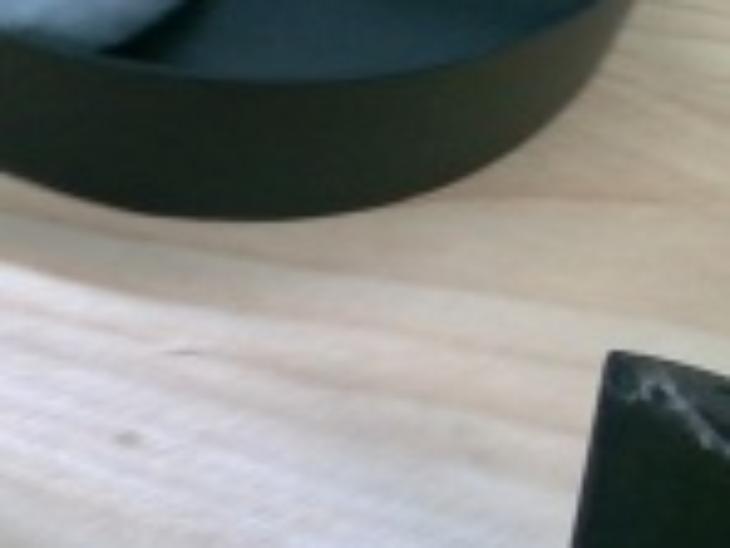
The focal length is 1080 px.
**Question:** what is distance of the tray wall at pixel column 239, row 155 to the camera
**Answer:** 15.3 cm.

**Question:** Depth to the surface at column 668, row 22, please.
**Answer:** 20.8 cm.

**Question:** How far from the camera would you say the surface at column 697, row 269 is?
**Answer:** 17.8 cm.

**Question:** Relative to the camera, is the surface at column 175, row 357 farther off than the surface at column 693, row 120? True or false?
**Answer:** False.

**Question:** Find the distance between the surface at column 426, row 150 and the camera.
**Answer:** 16.5 cm.

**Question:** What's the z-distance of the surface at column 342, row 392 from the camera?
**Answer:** 15.3 cm.

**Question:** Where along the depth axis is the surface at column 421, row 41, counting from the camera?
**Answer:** 19.4 cm.

